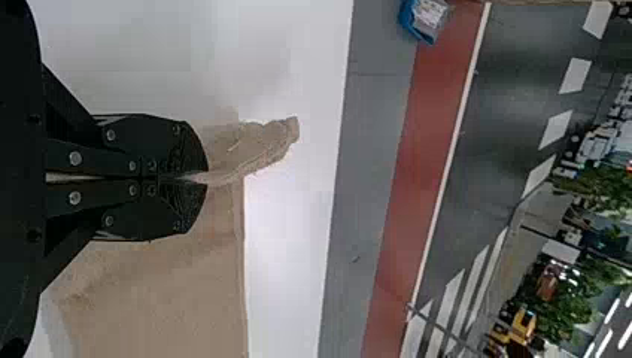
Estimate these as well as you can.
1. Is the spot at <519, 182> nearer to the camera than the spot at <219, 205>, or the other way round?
The spot at <219, 205> is the nearer one.
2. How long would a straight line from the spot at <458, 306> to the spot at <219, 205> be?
Around 18.5 ft, point to point.
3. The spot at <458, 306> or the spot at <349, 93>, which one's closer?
It looks like the spot at <349, 93> is nearer.
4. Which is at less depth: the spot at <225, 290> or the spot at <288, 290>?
The spot at <225, 290> is in front.
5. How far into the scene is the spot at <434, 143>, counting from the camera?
Estimated at 8.4 ft.
